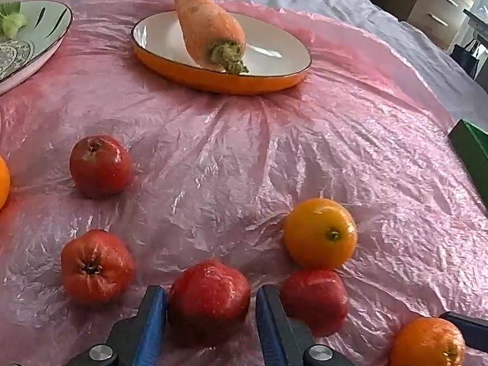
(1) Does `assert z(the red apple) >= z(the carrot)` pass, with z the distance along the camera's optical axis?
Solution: no
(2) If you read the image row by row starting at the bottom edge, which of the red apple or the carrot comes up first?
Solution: the red apple
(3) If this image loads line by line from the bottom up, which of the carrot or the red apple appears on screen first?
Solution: the red apple
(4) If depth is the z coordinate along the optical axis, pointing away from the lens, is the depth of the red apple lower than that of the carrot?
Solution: yes
